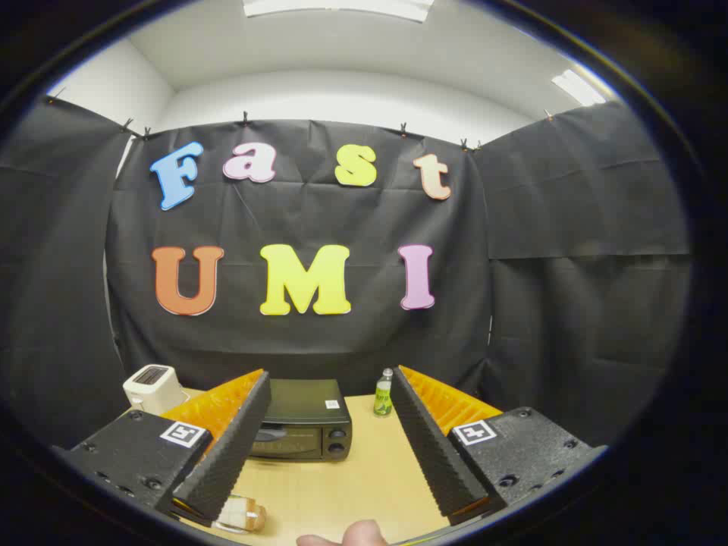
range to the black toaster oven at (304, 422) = 40.7 cm
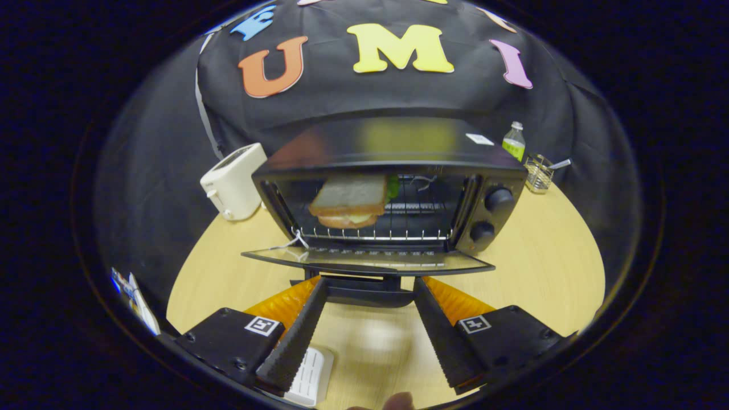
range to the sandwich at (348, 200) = 18.5 cm
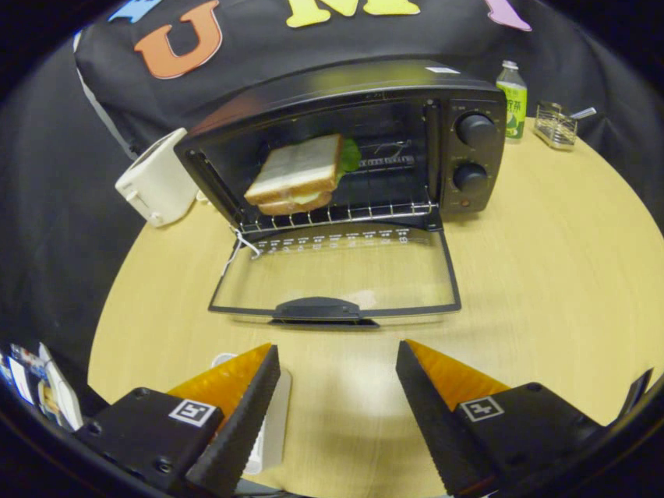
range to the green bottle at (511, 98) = 28.2 cm
